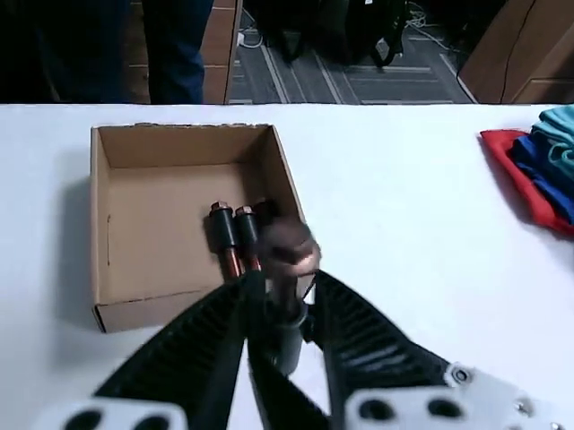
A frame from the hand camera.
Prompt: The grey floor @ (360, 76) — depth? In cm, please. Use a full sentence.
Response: The grey floor @ (360, 76) is at a depth of 182.1 centimetres.

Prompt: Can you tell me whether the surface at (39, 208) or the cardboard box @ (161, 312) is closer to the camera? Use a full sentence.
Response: Of the surface at (39, 208) and the cardboard box @ (161, 312), the one in front from the camera's view is the cardboard box @ (161, 312).

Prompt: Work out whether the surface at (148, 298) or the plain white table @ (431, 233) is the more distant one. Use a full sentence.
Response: Of the surface at (148, 298) and the plain white table @ (431, 233), the one with the larger depth is the plain white table @ (431, 233).

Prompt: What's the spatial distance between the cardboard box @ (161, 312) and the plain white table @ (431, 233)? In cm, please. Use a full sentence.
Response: A straight line from the cardboard box @ (161, 312) to the plain white table @ (431, 233) would be 27.0 centimetres long.

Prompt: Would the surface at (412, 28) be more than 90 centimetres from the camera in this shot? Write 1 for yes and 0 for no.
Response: 1

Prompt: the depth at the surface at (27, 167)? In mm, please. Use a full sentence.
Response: The surface at (27, 167) is at a depth of 360 millimetres.

